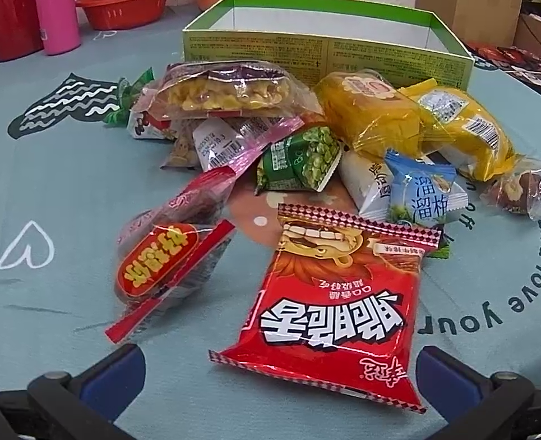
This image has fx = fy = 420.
- Distance, the red snack bag @ <333, 310> to the open green box @ <328, 41>? (in centimetres)
- 26.4 cm.
- How far back from the lens is the red snack bag @ <333, 310>? (in centimetres)
- 18.2 cm.
- which one closer to camera, the spot at pixel <416, 140> or the open green box @ <328, 41>?
- The spot at pixel <416, 140>.
- For this image, determine the depth of the spot at pixel <475, 281>. (in centimetres)
- 22.6 cm.
